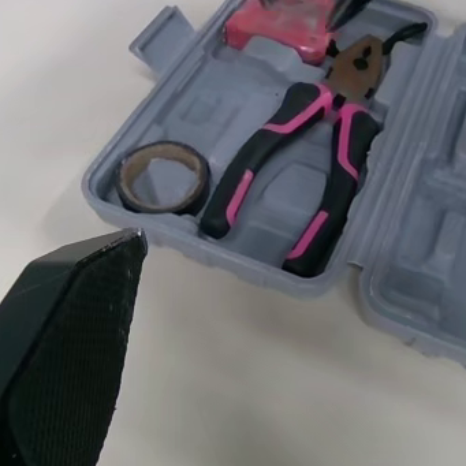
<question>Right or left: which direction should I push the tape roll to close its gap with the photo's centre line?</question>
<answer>Right.</answer>
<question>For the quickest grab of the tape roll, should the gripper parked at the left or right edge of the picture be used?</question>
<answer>Left.</answer>
